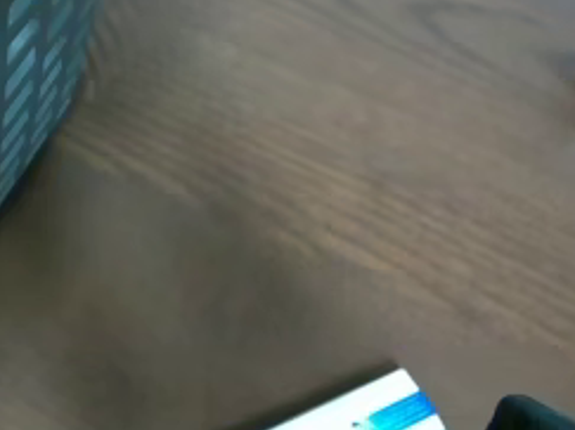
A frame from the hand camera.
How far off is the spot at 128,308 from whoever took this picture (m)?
0.448 m
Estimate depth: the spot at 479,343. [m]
0.504 m
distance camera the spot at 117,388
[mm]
424 mm
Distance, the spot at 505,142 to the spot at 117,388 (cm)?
33.2 cm
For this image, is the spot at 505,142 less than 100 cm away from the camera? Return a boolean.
True
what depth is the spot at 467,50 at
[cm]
63.1 cm
